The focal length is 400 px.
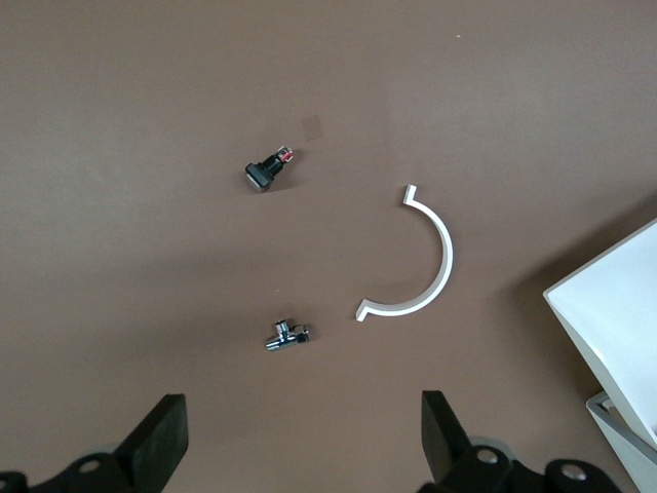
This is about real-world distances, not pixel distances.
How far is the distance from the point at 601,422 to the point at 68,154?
2.678ft

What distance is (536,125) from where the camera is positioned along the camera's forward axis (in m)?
0.512

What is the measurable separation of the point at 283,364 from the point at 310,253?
16.7 cm

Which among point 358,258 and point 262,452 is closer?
point 358,258

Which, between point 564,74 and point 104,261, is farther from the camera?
point 104,261

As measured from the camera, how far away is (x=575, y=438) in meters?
0.585

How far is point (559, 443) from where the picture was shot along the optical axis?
0.587 metres

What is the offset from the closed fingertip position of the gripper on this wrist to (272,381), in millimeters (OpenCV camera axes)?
(-76, 127, 413)

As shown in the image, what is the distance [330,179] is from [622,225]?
399 millimetres

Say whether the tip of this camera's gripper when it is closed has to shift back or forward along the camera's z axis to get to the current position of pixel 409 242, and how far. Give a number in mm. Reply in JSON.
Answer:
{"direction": "forward", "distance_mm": 375}

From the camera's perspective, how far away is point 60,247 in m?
0.549

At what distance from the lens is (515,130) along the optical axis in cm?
51.3

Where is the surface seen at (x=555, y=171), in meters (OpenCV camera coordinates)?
(0.295, -0.105, 0.520)

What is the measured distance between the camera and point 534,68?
0.500 metres

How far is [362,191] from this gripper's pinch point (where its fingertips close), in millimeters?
395

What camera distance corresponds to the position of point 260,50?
0.503 meters

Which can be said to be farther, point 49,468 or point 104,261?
point 49,468

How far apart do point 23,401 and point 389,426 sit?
1.792 ft

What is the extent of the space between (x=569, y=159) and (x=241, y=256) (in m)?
0.454

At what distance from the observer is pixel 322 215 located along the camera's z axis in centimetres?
53.6

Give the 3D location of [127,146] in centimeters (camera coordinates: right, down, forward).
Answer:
(-27.1, -13.9, 52.5)

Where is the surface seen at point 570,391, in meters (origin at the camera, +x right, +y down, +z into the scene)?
(0.347, 0.205, 0.573)

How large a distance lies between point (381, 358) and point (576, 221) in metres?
0.325

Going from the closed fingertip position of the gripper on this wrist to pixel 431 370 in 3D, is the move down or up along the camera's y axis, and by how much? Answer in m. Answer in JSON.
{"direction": "down", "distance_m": 0.109}

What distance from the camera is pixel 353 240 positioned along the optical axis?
540 mm
